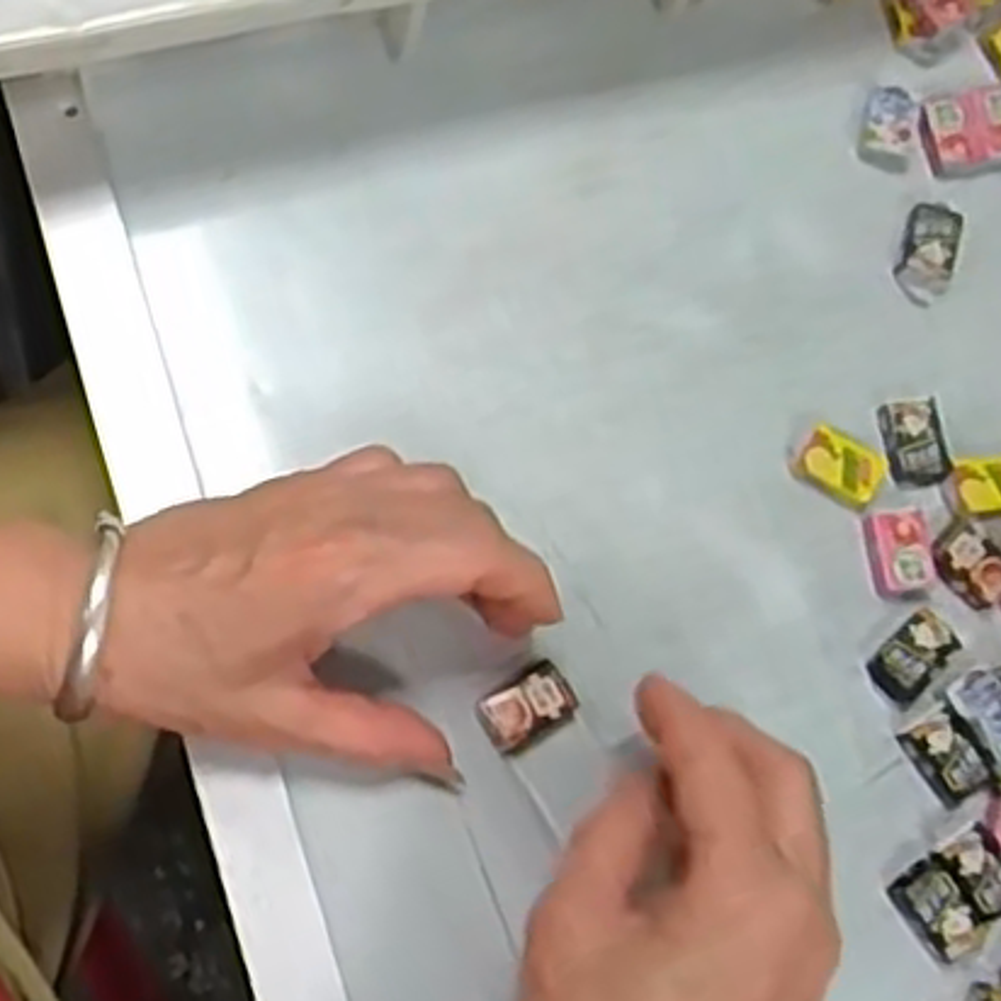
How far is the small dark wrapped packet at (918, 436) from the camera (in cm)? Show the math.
Opposite edges: (902, 399), (924, 487)
Real size ~ 2.9 cm
Size in pixels = sqrt((924 - 902)**2 + (487 - 399)**2) = 91 px
Focal length ~ 1400 px
Distance = focal length * real size / size in pixels = 1400 * 2.9 / 91 = 44.6 cm
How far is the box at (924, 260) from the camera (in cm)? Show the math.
Opposite edges: (942, 203), (916, 304)
Real size ~ 3.4 cm
Size in pixels = sqrt((942 - 916)**2 + (304 - 203)**2) = 104 px
Distance = focal length * real size / size in pixels = 1400 * 3.4 / 104 = 45.8 cm
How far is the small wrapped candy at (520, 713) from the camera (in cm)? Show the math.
Opposite edges: (485, 733), (567, 680)
Real size ~ 2.8 cm
Size in pixels = sqrt((567 - 485)**2 + (733 - 680)**2) = 98 px
Distance = focal length * real size / size in pixels = 1400 * 2.8 / 98 = 40.0 cm
